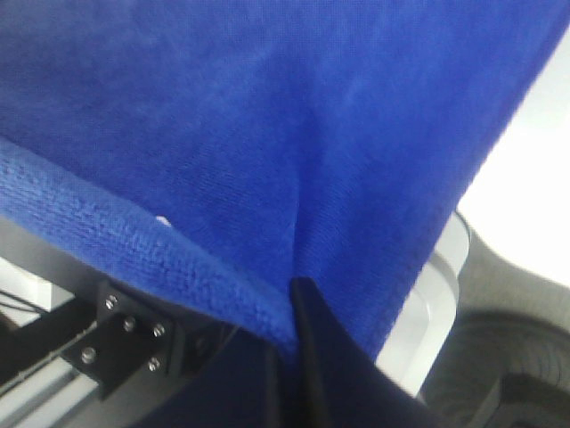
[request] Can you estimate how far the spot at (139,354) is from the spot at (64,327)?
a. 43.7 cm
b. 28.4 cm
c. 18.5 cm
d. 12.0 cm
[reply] d. 12.0 cm
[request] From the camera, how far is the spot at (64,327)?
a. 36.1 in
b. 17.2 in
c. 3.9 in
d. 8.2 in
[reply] b. 17.2 in
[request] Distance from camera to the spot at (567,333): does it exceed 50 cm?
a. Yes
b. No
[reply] b. No
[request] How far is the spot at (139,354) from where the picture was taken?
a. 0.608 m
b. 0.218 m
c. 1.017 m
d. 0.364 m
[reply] d. 0.364 m
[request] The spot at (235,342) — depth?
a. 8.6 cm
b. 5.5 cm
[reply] a. 8.6 cm
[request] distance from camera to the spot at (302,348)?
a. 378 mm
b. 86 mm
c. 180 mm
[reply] b. 86 mm
